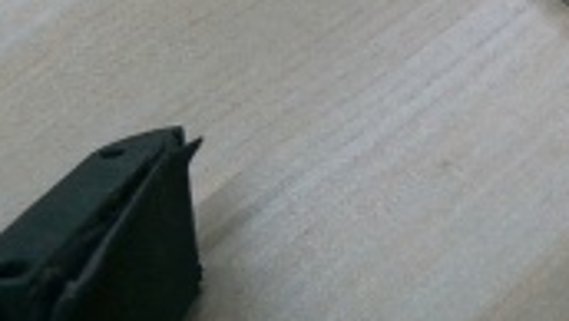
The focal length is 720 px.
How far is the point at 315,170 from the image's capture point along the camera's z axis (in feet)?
0.362

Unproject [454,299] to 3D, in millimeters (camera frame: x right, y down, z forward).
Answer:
(24, 20, 100)

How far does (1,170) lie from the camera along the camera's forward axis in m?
0.119

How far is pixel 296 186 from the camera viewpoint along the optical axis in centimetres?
11.0

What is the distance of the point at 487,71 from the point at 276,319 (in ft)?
0.164

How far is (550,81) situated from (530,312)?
0.037 meters

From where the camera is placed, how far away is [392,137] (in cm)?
11.0

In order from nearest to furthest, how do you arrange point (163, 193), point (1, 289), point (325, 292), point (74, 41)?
point (1, 289) → point (163, 193) → point (325, 292) → point (74, 41)

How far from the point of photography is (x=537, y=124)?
0.107 meters

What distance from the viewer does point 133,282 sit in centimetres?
7.6

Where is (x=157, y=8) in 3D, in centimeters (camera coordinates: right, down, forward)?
(-2.1, -2.6, 12.6)

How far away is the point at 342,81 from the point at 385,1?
0.016 metres

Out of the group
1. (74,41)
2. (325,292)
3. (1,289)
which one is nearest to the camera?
(1,289)

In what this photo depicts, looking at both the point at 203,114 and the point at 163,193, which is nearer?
the point at 163,193

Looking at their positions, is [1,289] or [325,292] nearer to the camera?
[1,289]

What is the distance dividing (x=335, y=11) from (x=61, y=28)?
0.151 feet

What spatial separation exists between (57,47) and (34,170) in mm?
21

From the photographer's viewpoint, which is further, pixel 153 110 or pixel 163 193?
pixel 153 110

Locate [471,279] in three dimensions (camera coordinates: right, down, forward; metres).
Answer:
(0.027, 0.017, 0.101)

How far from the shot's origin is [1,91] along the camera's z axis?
124 mm

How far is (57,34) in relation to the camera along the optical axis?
12.6cm

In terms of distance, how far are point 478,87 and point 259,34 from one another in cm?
3.7

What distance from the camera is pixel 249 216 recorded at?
0.360 feet
